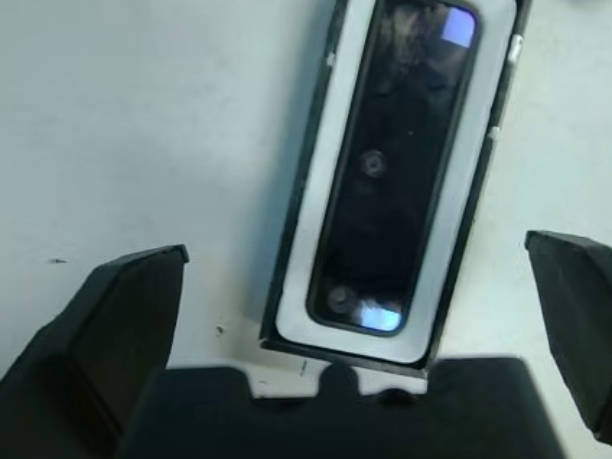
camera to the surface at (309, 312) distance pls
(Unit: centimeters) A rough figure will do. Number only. 12
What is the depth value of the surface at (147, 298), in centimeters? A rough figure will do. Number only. 10
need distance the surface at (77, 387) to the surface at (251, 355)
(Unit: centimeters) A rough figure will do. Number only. 7
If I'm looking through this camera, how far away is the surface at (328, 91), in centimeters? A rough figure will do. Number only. 11
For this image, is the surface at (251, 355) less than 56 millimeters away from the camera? no
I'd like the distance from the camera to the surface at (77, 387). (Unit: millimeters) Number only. 75
